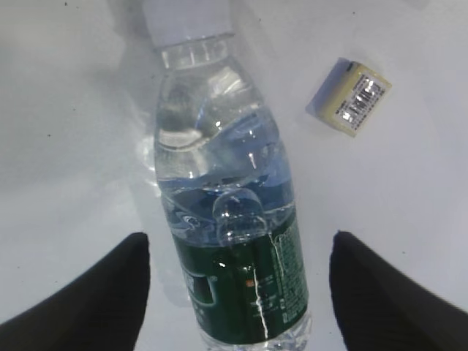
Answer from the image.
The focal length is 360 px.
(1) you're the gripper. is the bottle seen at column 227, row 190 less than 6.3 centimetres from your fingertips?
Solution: yes
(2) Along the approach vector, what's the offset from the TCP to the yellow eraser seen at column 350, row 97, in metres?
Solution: ~0.076 metres
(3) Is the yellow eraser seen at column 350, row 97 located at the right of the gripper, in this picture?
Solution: yes
